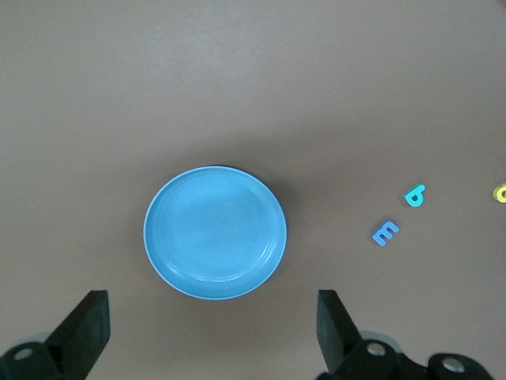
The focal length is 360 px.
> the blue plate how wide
197mm.
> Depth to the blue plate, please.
510mm.
